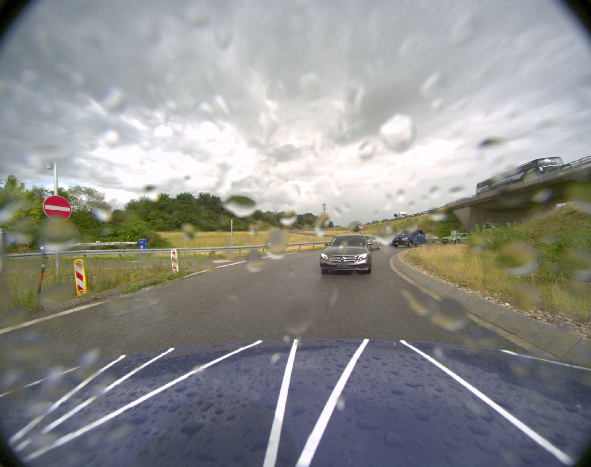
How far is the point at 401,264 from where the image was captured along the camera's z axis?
887cm

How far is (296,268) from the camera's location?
33.6 feet

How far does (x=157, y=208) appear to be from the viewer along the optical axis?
253 ft

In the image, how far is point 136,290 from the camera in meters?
6.39

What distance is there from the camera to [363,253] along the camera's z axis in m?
7.64

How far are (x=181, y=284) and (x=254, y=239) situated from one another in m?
41.8

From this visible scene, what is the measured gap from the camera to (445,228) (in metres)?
39.5

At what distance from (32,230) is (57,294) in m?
26.6

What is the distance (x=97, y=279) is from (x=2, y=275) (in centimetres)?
483

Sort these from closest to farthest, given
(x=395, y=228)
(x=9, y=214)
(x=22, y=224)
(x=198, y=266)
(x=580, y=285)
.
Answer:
(x=580, y=285)
(x=198, y=266)
(x=9, y=214)
(x=22, y=224)
(x=395, y=228)

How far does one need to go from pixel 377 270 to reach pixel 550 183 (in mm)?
25920

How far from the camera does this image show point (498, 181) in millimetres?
32403

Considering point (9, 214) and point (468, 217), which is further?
point (468, 217)

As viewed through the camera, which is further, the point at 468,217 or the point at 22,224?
the point at 468,217

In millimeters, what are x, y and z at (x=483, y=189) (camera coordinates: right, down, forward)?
(33001, -8148, 36643)

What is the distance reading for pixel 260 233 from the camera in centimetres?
6538

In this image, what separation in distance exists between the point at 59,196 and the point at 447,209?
61.0 metres

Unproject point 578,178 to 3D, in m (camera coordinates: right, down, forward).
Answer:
(24.61, -4.96, 18.13)

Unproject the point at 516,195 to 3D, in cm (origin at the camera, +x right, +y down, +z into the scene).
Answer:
(2770, -513, 2620)

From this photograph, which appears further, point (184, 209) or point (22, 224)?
point (184, 209)

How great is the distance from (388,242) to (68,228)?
1435 inches

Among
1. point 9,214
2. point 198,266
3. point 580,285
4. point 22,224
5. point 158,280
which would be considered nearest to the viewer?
point 580,285

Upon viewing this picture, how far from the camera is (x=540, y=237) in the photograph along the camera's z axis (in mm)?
10863
